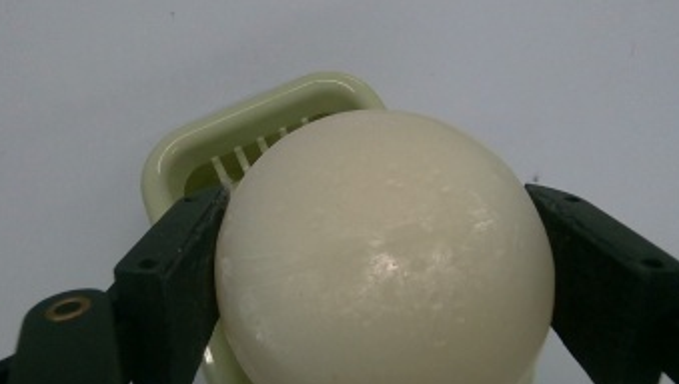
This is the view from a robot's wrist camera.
### Does the white egg at pixel <383, 269> appear closer to the camera than the spot at pixel <541, 71> in this picture?
yes

### Give the depth of the pale green slicer at pixel <205, 153> relative to the camera.
5.8 inches

### Between the pale green slicer at pixel <205, 153> and the white egg at pixel <383, 269>, what's the distance?
3.8 inches

### Looking at this photo, would you say the spot at pixel <185, 145> is nearer to the camera than the spot at pixel <205, 199>?
no

### Which of the spot at pixel <673, 47> and the spot at pixel <323, 373> is at the greater distance from the camera?
the spot at pixel <673, 47>

### Can you estimate how far the spot at pixel <185, 145> is from the spot at pixel <529, 229>?
4.3 inches

### Report the point-to-point distance between the spot at pixel <323, 373> and the spot at pixel <673, 47>.
8.7 inches

### Find the depth of the spot at pixel <529, 229>.
3.1 inches

